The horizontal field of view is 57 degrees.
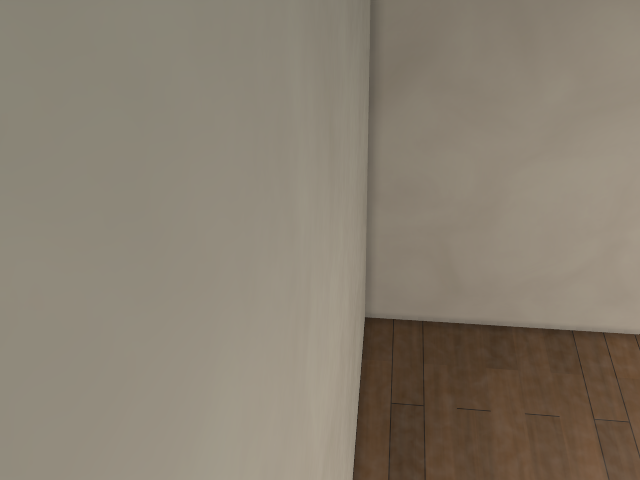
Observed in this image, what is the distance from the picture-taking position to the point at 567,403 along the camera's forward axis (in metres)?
2.147

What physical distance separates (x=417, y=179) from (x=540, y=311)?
0.820m

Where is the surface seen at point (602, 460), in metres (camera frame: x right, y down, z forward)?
(0.953, 0.744, 1.986)

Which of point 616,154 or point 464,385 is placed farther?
point 464,385

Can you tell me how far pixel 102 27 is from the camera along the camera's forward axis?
146 mm

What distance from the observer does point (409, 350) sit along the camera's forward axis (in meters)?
2.346

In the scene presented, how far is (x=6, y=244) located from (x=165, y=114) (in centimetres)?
8.7

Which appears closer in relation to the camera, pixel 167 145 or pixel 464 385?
pixel 167 145

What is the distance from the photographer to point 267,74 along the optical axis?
0.339 m

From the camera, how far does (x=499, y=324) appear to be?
2.414m

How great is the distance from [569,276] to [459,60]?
0.984 metres

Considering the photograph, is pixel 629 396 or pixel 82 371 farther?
pixel 629 396

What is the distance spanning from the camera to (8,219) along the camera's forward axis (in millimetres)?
113

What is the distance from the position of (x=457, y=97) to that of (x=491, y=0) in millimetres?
290

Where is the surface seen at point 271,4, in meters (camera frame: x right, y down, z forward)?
(-0.028, -0.136, 0.341)

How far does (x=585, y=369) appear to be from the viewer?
224.9 cm

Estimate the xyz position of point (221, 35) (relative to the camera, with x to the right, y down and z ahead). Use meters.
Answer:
(-0.041, -0.085, 0.246)

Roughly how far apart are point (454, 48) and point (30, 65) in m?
1.660

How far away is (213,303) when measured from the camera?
9.98 inches

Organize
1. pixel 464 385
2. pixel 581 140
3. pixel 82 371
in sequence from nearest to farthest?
1. pixel 82 371
2. pixel 581 140
3. pixel 464 385

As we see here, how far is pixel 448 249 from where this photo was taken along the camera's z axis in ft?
7.092

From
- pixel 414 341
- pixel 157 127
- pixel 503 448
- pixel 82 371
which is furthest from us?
pixel 414 341

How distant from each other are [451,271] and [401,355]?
392 millimetres
